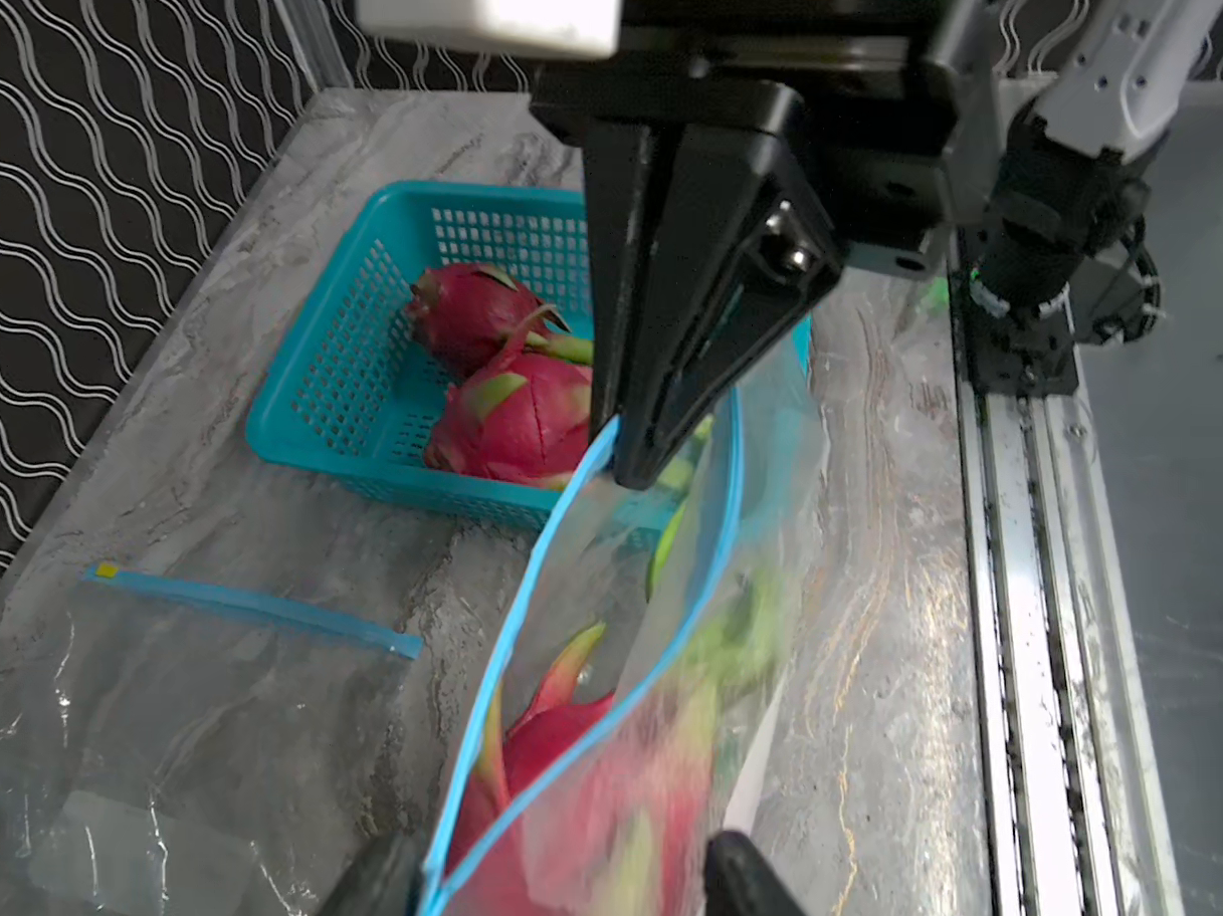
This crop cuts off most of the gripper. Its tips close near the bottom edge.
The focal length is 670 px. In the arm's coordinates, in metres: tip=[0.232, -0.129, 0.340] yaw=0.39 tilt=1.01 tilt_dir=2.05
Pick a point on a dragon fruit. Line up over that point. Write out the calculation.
Dragon fruit: pixel (510, 431)
Spot straight below the gripper: (650, 910)
Gap right in the picture: about -0.072 m
Gap up in the picture: about 0.256 m
Picture right, in the arm's axes = (cos(yaw), sin(yaw)) = (cos(0.39), sin(0.39)) = (0.925, 0.380)
Picture up, in the arm's axes = (-sin(yaw), cos(yaw)) = (-0.380, 0.925)
Move = gap right * picture right + gap up * picture up = -0.072 * (0.925, 0.380) + 0.256 * (-0.380, 0.925) = (-0.164, 0.209) m
Target = tip + move = (0.232, -0.129) + (-0.164, 0.209) = (0.068, 0.080) m
Distance to move = sqrt((-0.164)^2 + 0.209^2) = 0.266 m
Lined up before moving (within 0.02 m)? 0.266 >= 0.02, so no
